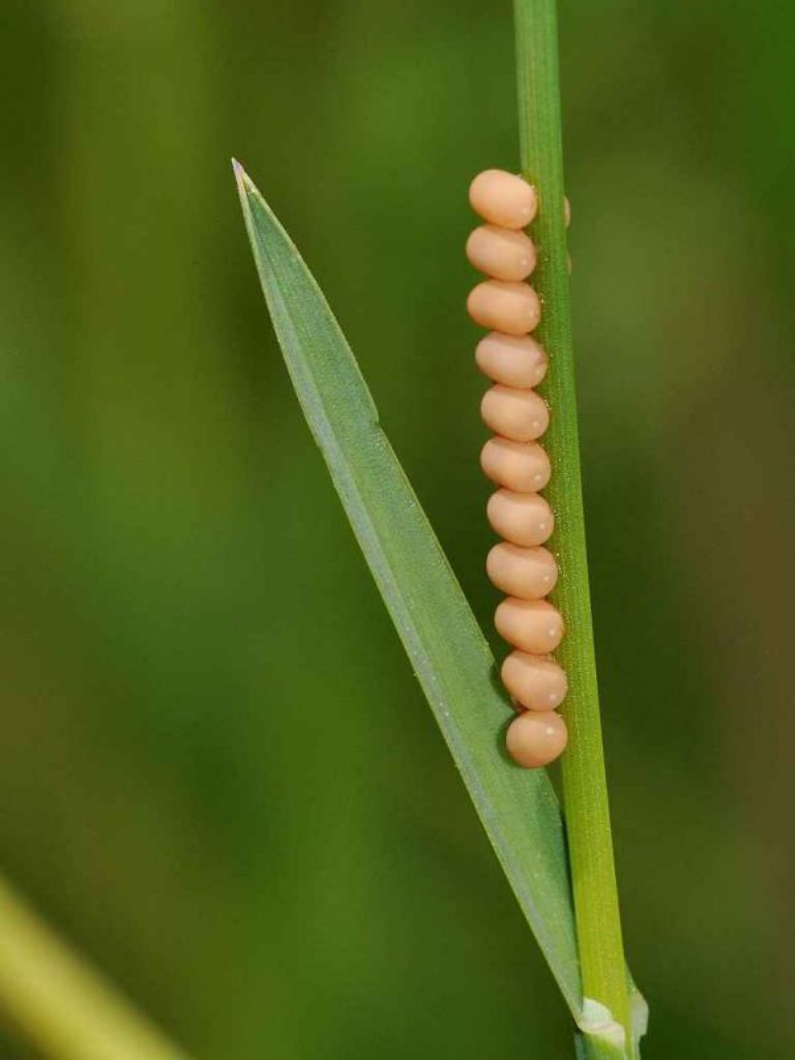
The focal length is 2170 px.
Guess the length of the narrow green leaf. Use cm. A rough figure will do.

3

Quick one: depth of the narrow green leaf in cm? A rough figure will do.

7

